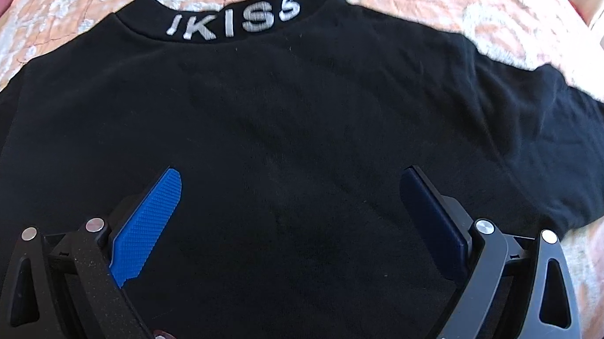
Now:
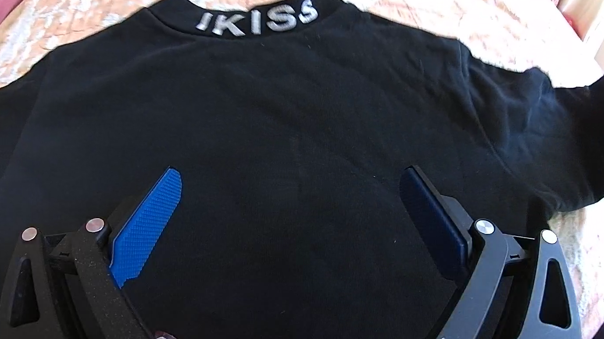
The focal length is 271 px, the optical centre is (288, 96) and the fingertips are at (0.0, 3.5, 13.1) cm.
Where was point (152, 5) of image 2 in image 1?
[120, 10]
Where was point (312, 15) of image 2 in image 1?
[293, 11]
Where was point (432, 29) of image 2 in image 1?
[433, 22]
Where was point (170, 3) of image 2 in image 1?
[138, 7]
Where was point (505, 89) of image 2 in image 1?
[516, 90]
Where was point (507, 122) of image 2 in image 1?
[519, 129]
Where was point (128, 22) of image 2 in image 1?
[96, 30]
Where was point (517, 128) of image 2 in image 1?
[529, 134]
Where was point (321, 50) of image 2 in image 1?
[304, 51]
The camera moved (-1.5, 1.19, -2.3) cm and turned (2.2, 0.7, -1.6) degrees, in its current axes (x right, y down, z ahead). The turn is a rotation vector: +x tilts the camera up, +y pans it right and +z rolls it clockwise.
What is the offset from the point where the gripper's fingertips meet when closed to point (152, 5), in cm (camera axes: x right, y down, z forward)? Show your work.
Match in image 1: (120, 10)
Lens distortion: too large to triangulate
Depth ≈ 19.6 cm
Right of the camera ≈ -11.3 cm
Down from the camera ≈ -7.6 cm
From the fingertips = (right, down, depth) - fingertips = (-11.3, -7.6, 19.6) - (0.0, 3.5, 13.1) = (-11.3, -11.1, 6.5) cm
Would the fingertips close on that exact spot? no
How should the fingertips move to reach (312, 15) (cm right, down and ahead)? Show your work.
Match in image 1: (293, 11)
Lens distortion: small
With the camera's turn undone = (293, 11) rotated by (-2.2, -0.7, 1.6) degrees = (292, 22)
Shift in x = 292 - 312 = -20 px
Pixels from centre = 292 - 288 = 4 px
Depth = (focal length × move right - pixels from centre × move ahead) / shift = (271 × (-1.5) - 4 × (-2.3)) / (-20) = (-406.5 - (-9.2)) / (-20) = -397.3 / (-20) = 19.9 cm
Right of the camera ≈ 1.8 cm
Down from the camera ≈ -6.2 cm
From the fingertips = (right, down, depth) - fingertips = (1.8, -6.2, 19.9) - (0.0, 3.5, 13.1) = (1.8, -9.7, 6.8) cm
Would the fingertips close on that exact spot? no
